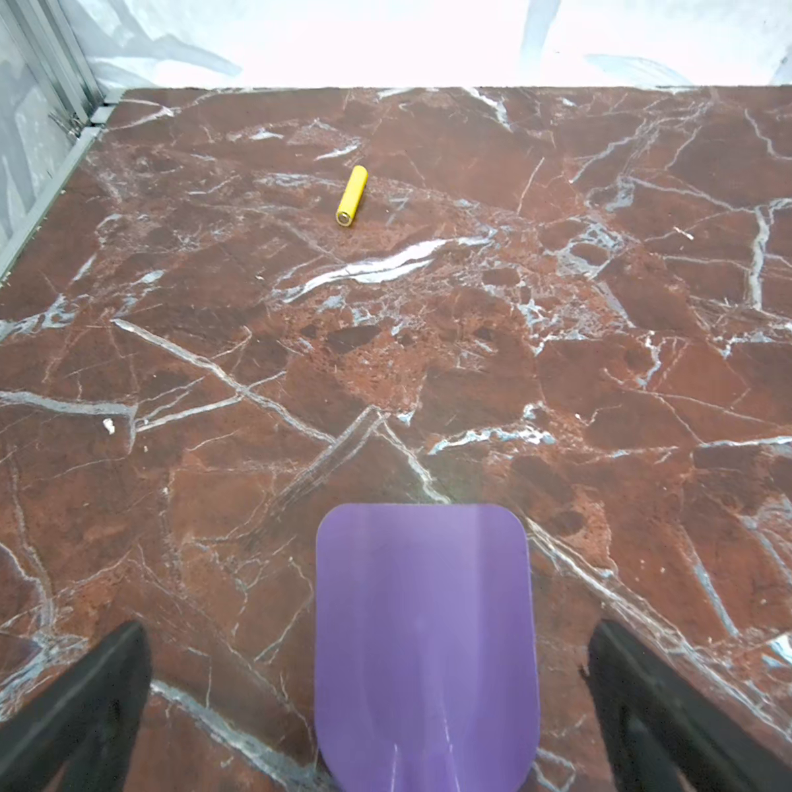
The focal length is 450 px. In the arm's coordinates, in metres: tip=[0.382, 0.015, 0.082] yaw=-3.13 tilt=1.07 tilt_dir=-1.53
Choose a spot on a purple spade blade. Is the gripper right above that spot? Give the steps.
Purple spade blade: at (422, 637)
Going straight down, the gripper lands at: (373, 675)
Error right in the image ≈ 0.016 m
Error up in the image ≈ 0.010 m
Image right, in the arm's axes = (cos(yaw), sin(yaw)) = (cos(-3.13), sin(-3.13)) = (-1.000, -0.012)
Image up, in the arm's axes = (-sin(yaw), cos(yaw)) = (0.012, -1.000)
Move = error right × image right + error up × image up = 0.016 × (-1.000, -0.012) + 0.010 × (0.012, -1.000) = (-0.016, -0.010) m
New position = tip + move = (0.382, 0.015) + (-0.016, -0.010) = (0.366, 0.005) m
Length of the move = √((-0.016)² + (-0.010)²) = 0.019 m
Lined up (within 0.02 m)? 0.019 < 0.02, so yes
